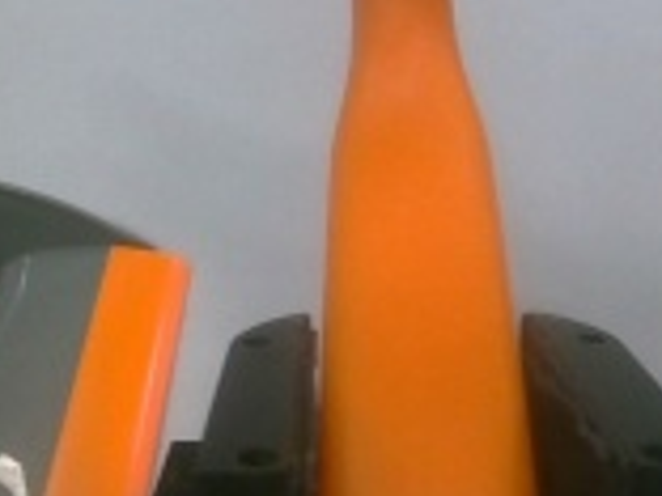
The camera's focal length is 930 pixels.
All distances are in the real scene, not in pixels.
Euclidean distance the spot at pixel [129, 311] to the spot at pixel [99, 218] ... 3.0 cm
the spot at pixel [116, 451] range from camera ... 17.2 cm
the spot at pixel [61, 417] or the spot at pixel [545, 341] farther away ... the spot at pixel [61, 417]
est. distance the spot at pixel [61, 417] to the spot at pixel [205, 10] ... 13.3 cm
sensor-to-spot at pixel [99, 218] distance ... 21.3 cm
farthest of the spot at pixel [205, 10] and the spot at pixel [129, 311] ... the spot at pixel [205, 10]
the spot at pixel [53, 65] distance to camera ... 25.2 cm
